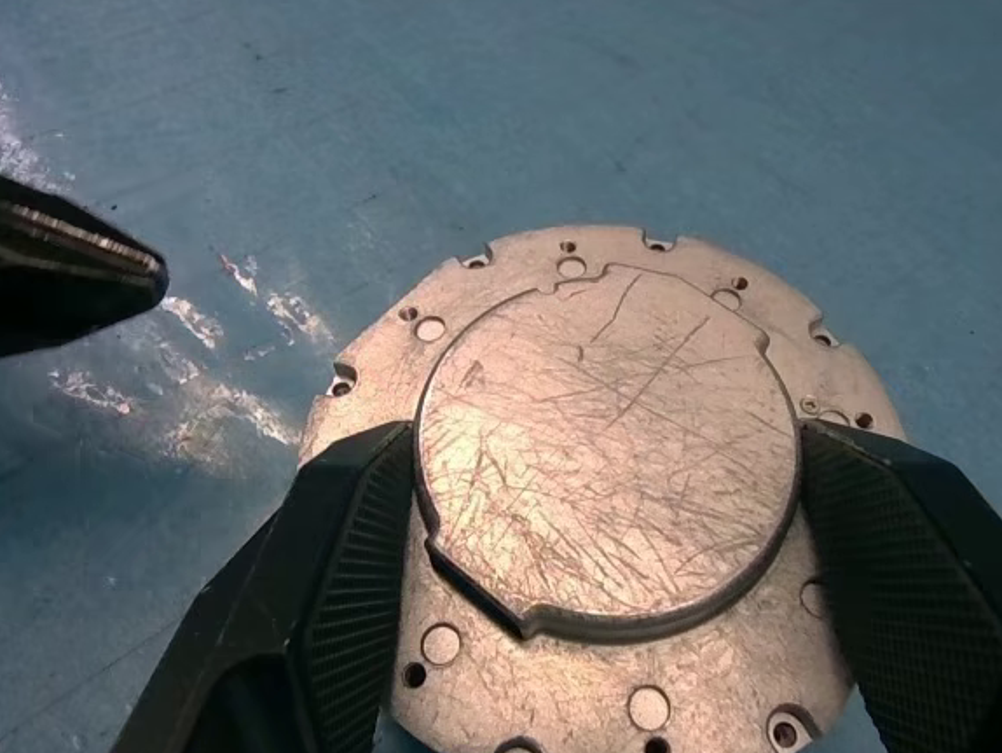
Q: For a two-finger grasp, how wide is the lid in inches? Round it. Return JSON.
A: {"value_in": 2}
